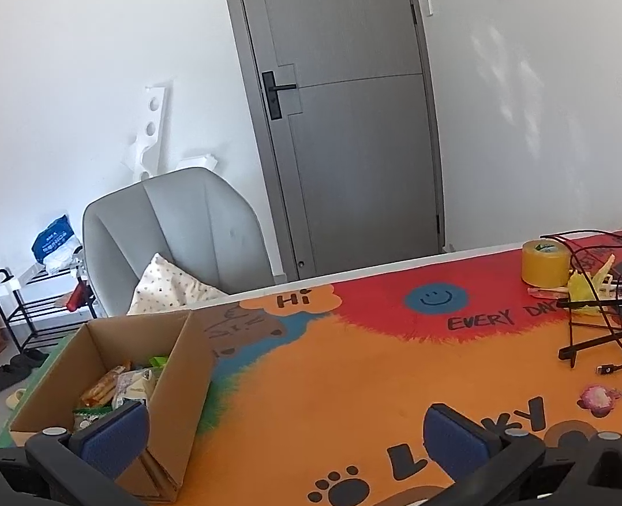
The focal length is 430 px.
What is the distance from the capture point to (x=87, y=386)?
1.488 feet

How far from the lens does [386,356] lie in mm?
497

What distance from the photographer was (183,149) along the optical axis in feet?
6.340

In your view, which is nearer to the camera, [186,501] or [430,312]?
[186,501]

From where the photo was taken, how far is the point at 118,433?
0.101m

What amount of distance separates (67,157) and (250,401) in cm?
193.5

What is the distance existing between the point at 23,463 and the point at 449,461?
4.19 inches

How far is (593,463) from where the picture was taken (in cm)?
6.6

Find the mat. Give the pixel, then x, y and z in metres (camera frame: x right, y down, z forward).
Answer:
(358,383), at (0.054, 0.143, 0.460)

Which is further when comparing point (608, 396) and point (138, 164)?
point (138, 164)

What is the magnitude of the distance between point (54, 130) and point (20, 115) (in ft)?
0.759

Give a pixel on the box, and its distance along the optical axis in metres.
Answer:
[179,383], 0.388 metres

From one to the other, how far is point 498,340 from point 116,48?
1.984m

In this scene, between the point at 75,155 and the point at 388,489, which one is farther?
the point at 75,155

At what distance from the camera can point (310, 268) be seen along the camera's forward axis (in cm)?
221.2

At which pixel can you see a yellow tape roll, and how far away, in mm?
[544,262], 561 mm

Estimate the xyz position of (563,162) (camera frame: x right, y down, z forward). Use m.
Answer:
(0.691, -0.264, 1.023)

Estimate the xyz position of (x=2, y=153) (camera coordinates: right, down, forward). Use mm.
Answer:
(-1604, -577, 1816)

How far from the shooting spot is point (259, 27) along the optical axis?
5.757 ft

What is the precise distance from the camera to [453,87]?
1.662m
